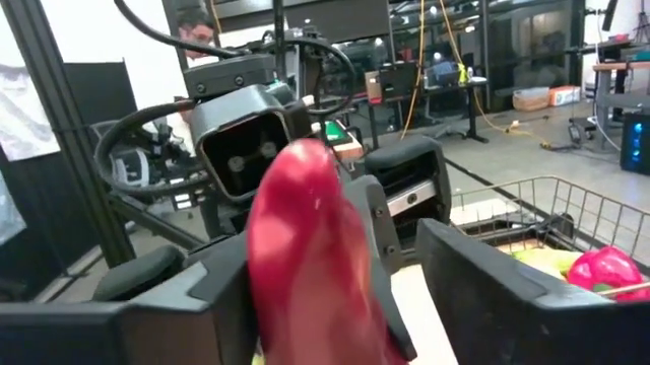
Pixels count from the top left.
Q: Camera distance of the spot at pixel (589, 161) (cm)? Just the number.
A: 295
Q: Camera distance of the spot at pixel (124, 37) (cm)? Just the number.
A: 348
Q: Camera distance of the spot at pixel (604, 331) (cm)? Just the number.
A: 4
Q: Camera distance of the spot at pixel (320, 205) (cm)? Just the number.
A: 7
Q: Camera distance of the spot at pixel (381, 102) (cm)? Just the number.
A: 394
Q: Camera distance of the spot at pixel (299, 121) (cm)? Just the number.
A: 17
